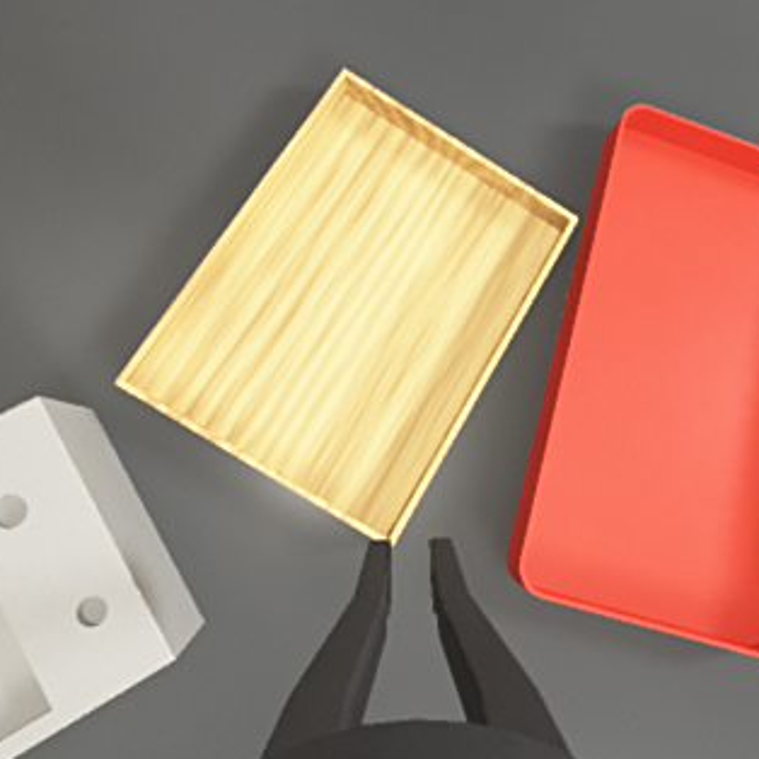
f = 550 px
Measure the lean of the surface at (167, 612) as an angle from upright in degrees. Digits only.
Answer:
0
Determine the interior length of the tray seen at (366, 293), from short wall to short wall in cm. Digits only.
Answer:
16.4
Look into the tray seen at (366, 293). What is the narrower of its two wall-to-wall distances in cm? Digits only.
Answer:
12.1
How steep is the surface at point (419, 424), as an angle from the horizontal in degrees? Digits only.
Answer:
0
